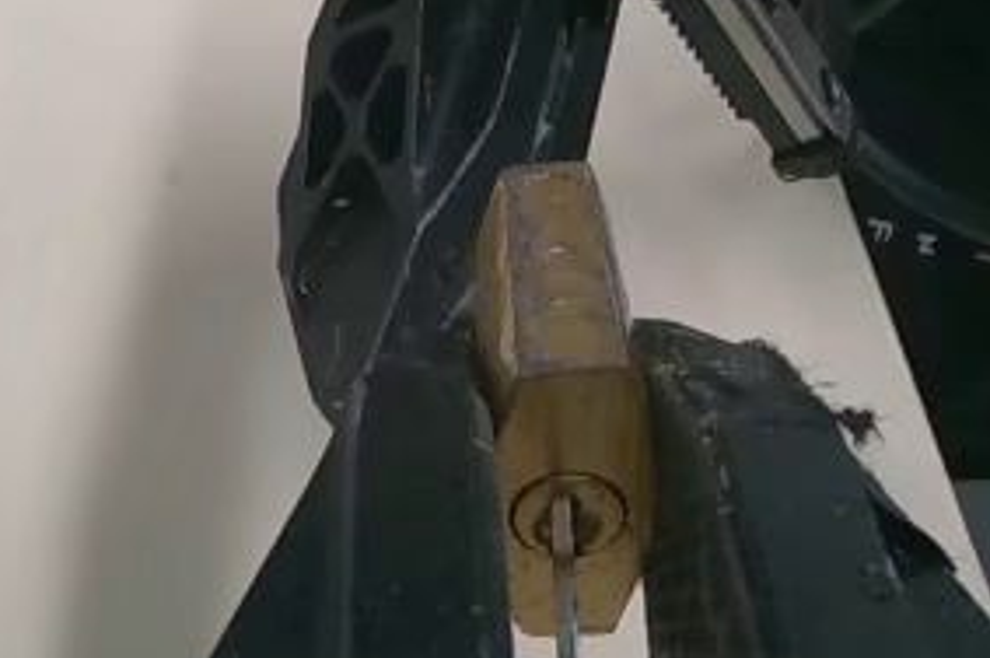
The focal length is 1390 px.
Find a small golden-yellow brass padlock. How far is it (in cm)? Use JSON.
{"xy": [561, 397], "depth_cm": 8.9}
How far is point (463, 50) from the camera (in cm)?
12.6
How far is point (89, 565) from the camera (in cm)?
26.6
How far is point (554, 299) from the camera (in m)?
0.097
